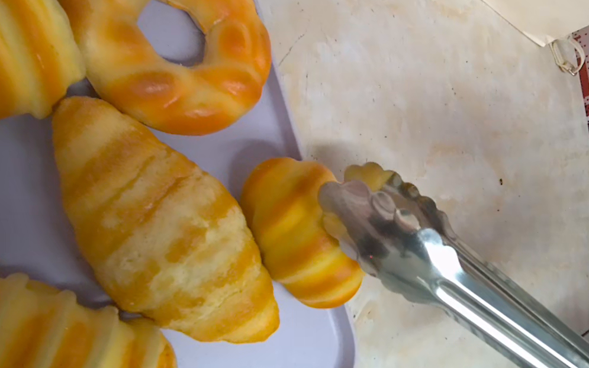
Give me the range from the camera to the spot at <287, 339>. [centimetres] approximately 24.9cm
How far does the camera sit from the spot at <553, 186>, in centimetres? approximately 47.9cm
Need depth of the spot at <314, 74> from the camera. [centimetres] approximately 30.0cm
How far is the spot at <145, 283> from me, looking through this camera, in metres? approximately 0.181m
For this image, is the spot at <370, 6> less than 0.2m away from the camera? nope
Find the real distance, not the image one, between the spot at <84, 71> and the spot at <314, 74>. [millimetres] approximately 152mm
